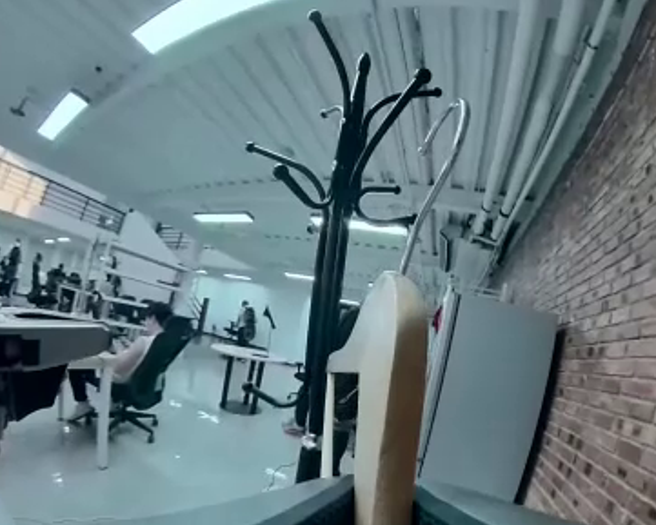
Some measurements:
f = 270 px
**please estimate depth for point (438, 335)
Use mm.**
1147

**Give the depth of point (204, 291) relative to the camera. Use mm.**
4296

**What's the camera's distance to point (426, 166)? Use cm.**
259.6

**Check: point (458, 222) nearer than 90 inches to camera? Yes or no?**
No

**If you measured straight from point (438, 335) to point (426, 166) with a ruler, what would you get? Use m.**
1.987

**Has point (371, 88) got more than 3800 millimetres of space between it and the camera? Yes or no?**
No

